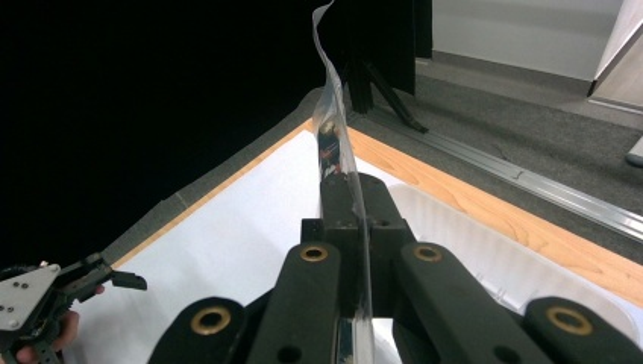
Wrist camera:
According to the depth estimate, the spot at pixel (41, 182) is 1.1 m from the camera.
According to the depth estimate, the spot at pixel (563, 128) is 1.3 m from the camera.
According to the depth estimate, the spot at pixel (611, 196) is 1.1 m from the camera.
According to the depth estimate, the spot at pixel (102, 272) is 0.4 m from the camera.
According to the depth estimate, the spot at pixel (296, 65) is 1.5 m from the camera.
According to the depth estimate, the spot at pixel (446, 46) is 1.8 m from the camera.
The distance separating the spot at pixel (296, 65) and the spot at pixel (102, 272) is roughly 1.3 m.
